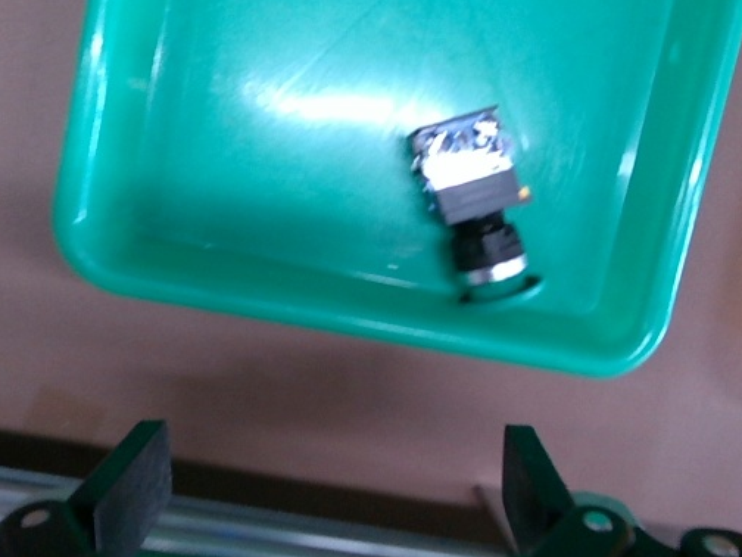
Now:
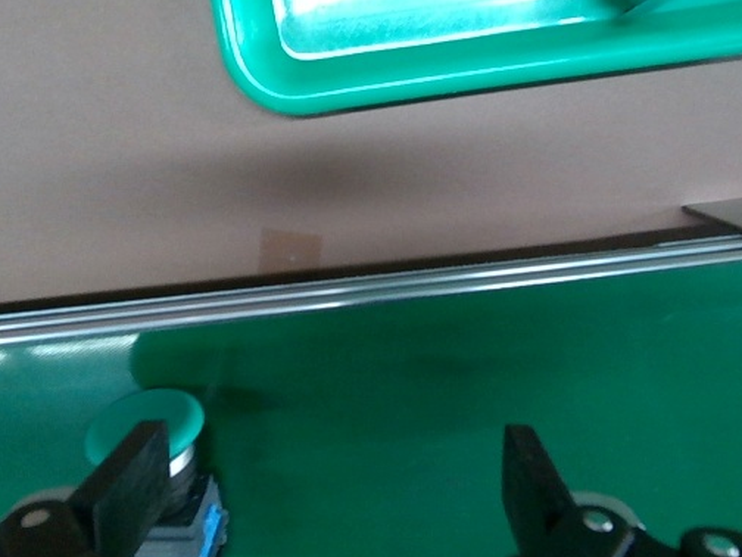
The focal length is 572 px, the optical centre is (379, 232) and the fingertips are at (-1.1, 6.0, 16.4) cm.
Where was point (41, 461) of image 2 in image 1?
out of view
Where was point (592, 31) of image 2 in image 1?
[430, 304]
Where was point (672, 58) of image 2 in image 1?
[492, 356]
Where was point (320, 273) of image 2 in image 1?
[91, 450]
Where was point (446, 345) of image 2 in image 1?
out of view
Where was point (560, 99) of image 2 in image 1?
[384, 357]
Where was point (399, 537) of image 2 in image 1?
out of view
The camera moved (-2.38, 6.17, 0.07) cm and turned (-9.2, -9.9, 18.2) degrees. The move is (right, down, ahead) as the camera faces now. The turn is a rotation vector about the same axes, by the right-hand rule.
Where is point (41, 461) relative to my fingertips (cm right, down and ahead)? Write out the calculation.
Match in image 1: out of view, so can't triangulate
Depth: about 22.1 cm
Right of the camera: about -13.2 cm
Down from the camera: about 9.0 cm
From the fingertips = (right, down, depth) - fingertips = (-13.2, 9.0, 22.1) - (-1.1, 6.0, 16.4) = (-12.1, 3.0, 5.7) cm
Is that point where the fingertips would close? no
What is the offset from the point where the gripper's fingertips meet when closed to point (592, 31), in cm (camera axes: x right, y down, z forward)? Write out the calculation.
Match in image 1: (430, 304)
Lens distortion: small
Without the rotation = (430, 304) rotated by (9.2, 9.9, -18.2) degrees = (536, 178)
Disparity in y = 178 - 31 = 147 px
Pixels from centre = 178 - 232 = -54 px
Depth = (focal length * move down - pixels from centre * move ahead) / disparity = (572 * 6.17 - (-54) * 0.07) / 147 = (3529.24 - (-3.78)) / 147 = 3533.02 / 147 = 24.0 cm
Right of the camera = (x - centre x) * depth / focal length = (592 - 379) * 24.0 / 572 = 8.9 cm
Down from the camera = (y - centre y) * depth / focal length = (31 - 232) * 24.0 / 572 = -8.4 cm
From the fingertips = (right, down, depth) - fingertips = (8.9, -8.4, 24.0) - (-1.1, 6.0, 16.4) = (10.0, -14.4, 7.6) cm
Is that point where the fingertips would close? no
